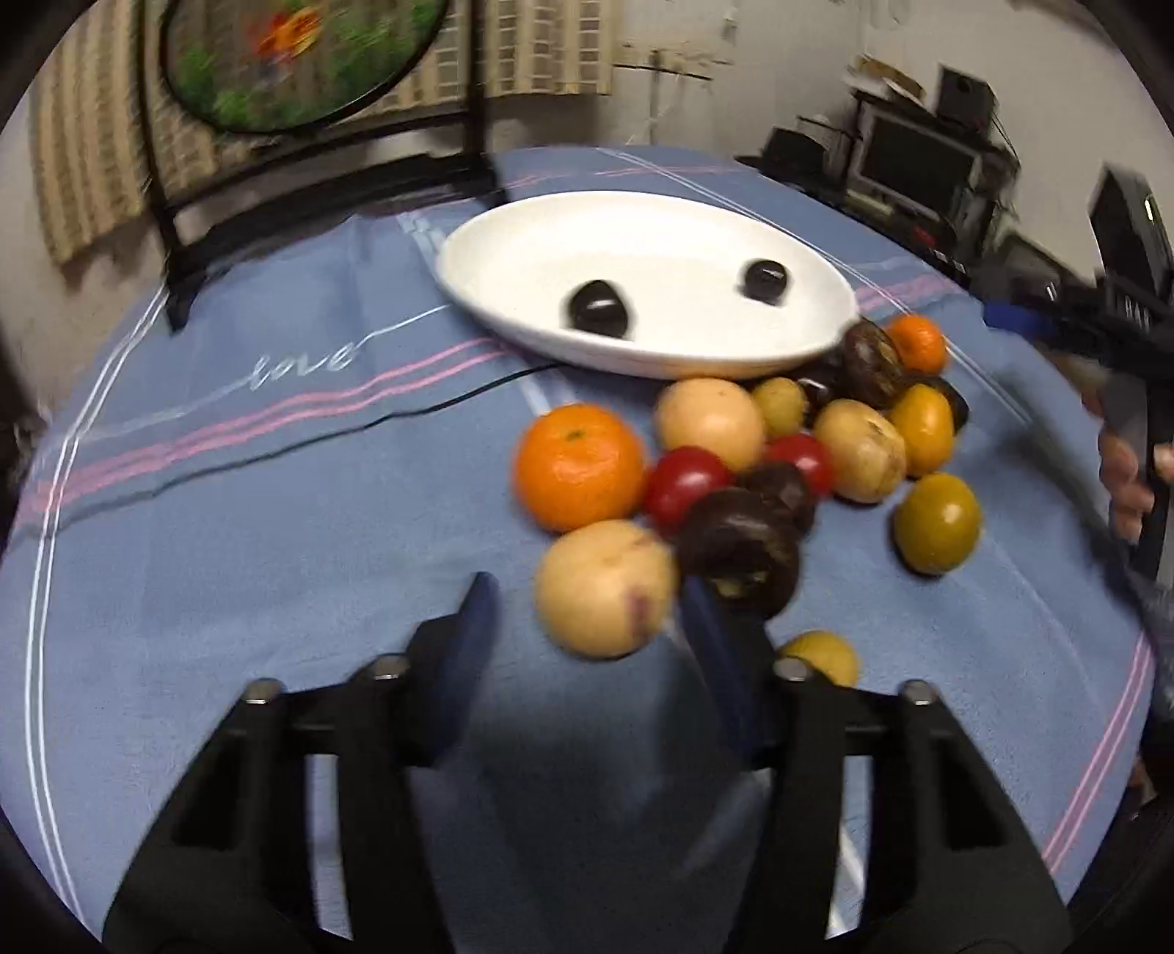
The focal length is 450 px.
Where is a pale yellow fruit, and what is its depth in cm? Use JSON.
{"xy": [606, 588], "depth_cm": 11.3}
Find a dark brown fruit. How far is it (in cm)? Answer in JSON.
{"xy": [742, 562], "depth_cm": 11.0}
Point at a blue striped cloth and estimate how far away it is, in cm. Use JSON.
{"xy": [257, 513], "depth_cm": 14.5}
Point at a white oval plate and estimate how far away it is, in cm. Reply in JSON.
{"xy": [514, 249], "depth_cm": 28.2}
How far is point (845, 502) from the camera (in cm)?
16.4
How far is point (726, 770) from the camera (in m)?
0.098
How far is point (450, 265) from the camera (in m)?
0.222
